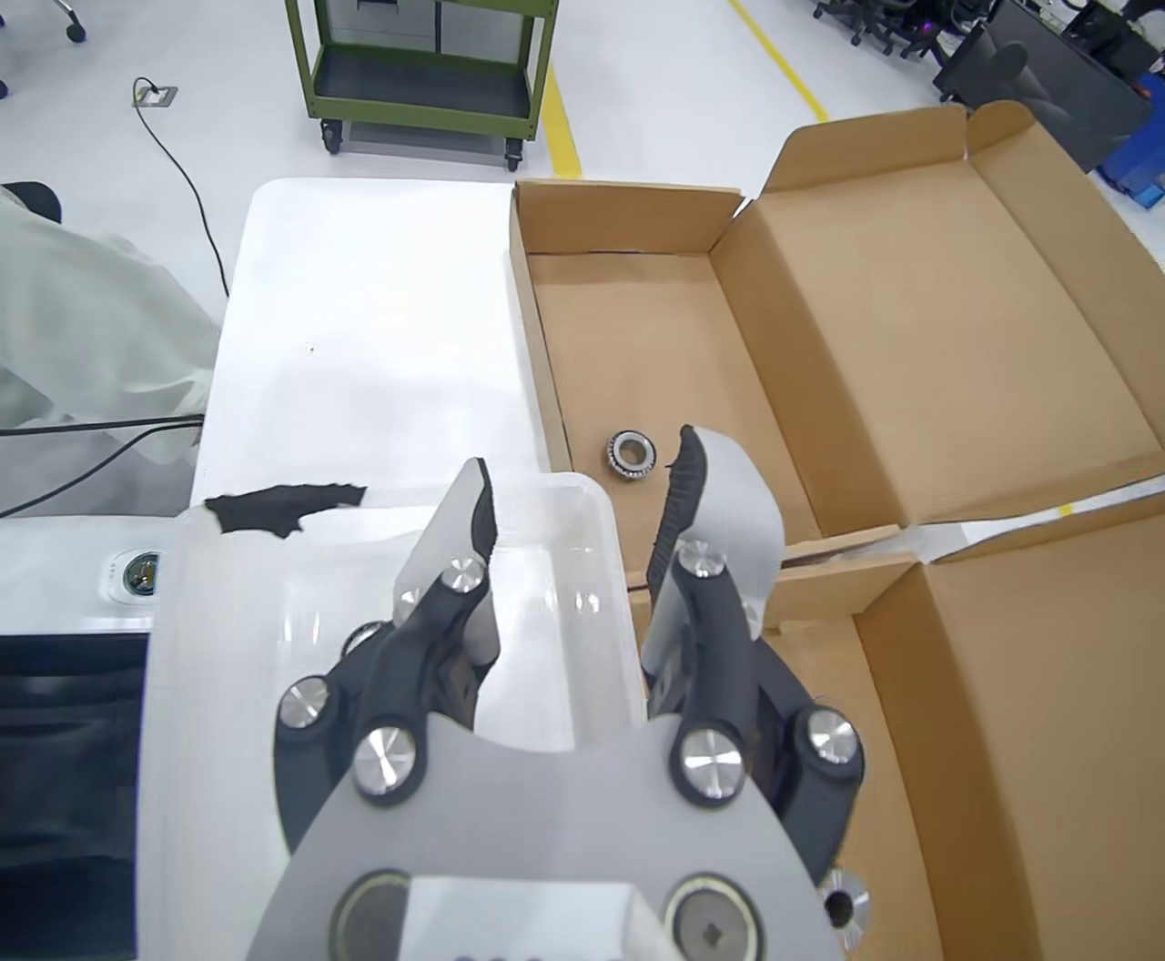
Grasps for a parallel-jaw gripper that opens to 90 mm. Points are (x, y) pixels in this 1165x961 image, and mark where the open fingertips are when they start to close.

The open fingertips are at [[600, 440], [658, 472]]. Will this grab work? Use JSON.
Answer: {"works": true}

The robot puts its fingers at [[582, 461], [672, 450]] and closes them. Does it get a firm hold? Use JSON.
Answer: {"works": true}

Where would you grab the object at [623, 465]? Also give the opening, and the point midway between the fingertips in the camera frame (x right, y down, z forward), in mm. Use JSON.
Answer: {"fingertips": [[596, 436], [661, 479]], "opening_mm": 57, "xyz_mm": [45, -2, 323]}

